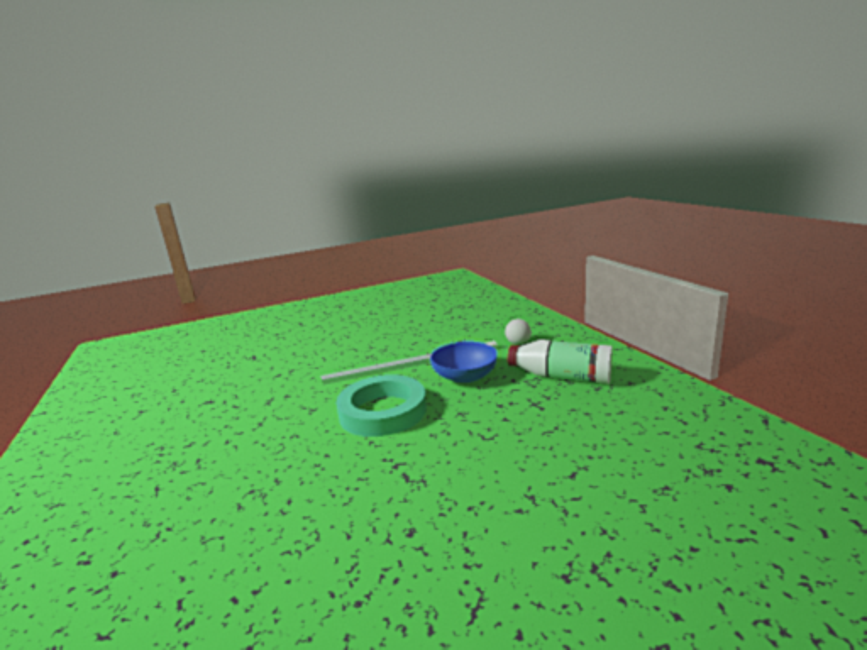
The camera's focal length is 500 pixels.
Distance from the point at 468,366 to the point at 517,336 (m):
0.099 meters
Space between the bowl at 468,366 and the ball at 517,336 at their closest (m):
0.069 meters
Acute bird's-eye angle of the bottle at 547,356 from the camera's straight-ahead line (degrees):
64°
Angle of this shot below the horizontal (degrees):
21°
